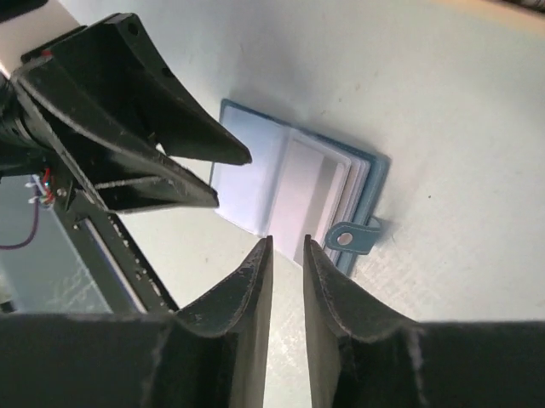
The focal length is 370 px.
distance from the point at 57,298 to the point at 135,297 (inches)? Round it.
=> 11
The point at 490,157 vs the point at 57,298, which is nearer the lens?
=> point at 490,157
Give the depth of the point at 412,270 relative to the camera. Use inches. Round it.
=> 9
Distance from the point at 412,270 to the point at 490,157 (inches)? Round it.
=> 3
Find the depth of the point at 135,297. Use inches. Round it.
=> 19
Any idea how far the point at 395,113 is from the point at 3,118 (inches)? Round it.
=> 10
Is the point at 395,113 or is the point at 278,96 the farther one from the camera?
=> point at 278,96
